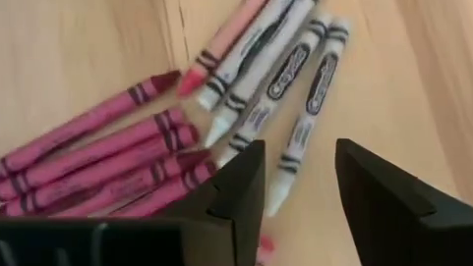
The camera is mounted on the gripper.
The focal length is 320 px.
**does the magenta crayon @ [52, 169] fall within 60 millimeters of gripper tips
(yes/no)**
No.

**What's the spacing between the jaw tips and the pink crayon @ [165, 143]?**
Around 59 millimeters.

